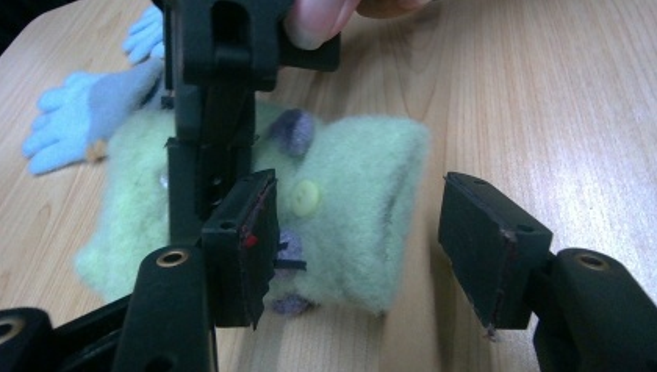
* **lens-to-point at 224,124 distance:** 76 mm.
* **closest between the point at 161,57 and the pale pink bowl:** No pale pink bowl in this image.
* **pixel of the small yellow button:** 307,196
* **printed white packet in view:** No.
